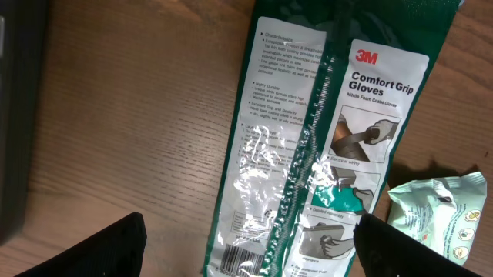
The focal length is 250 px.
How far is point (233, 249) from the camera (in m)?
0.227
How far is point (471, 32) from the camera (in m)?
0.182
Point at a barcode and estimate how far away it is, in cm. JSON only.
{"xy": [240, 261], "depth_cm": 22.9}
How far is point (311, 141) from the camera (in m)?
0.192
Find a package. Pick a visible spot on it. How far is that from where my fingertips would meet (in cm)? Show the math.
Where the fingertips would meet: at (245, 227), depth: about 9.5 cm
Package: at (341, 54), depth: about 17.7 cm
Ahead = object depth - fingertip depth = 17.7 - 9.5 = 8.2 cm
Right of the fingertips: about 6.7 cm
Down from the fingertips: about -9.4 cm
Straight-line distance = sqrt(ahead^2 + right^2 + down^2) = sqrt(8.2^2 + 6.7^2 + (-9.4)^2) = 14.2 cm
